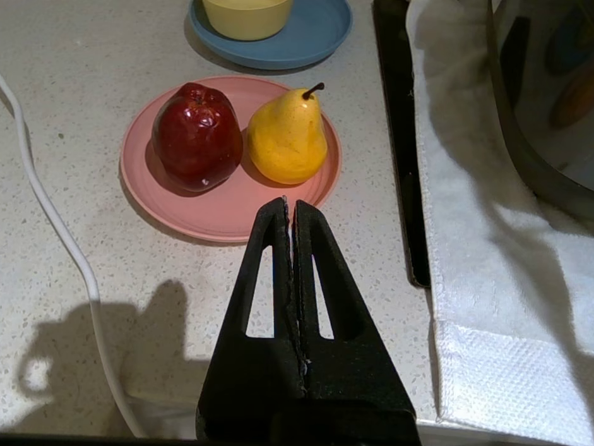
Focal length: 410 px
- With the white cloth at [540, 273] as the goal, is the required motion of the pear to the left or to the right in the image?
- right
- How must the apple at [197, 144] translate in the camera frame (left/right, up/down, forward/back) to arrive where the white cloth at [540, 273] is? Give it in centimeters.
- right 26.9 cm, down 9.9 cm, forward 1.2 cm
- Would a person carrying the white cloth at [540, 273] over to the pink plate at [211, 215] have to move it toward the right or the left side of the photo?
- left
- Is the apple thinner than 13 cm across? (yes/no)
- yes
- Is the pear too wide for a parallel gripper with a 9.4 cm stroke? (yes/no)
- no
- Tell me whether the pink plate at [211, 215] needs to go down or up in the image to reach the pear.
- up
